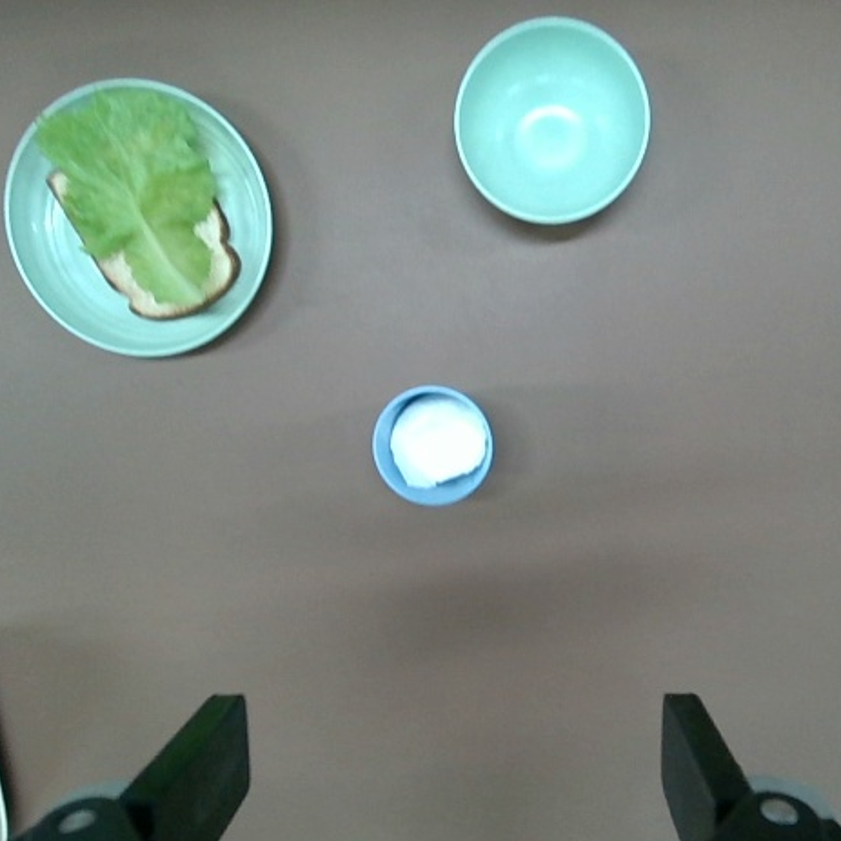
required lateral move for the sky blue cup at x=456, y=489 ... Left
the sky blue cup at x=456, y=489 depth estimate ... 53 centimetres
